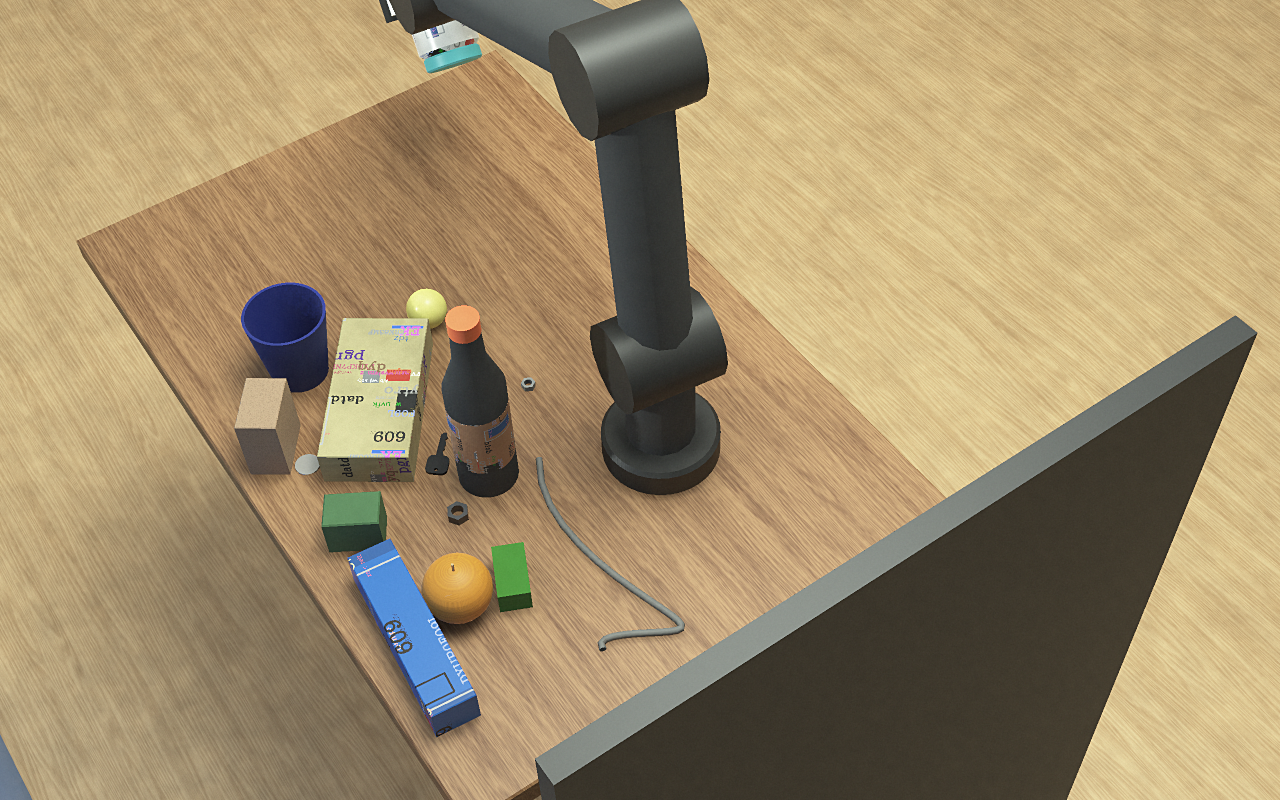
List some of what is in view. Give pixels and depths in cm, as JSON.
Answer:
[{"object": "box", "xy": [267, 426], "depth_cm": 156.5}]

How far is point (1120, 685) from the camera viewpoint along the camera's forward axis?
2.177 metres

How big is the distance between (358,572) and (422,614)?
0.078 m

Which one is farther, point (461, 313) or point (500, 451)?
point (500, 451)

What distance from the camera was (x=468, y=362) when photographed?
1460 mm

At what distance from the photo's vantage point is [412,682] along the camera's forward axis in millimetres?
1433

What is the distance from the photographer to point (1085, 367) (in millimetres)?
2518

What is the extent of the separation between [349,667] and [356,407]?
2.337 feet

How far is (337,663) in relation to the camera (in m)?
2.230

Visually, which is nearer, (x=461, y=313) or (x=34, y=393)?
(x=461, y=313)

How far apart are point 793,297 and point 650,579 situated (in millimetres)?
1164

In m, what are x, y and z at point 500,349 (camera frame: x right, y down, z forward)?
(-0.147, -0.053, 1.717)

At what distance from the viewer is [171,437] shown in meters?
2.482

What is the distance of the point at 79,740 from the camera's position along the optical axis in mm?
2168

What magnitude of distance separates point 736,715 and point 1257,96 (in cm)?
226.3

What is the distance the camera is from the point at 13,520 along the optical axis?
2.394 m

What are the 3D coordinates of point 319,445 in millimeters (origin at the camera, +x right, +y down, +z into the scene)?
(-312, 44, 1592)

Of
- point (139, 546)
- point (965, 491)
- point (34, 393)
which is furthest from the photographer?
point (34, 393)
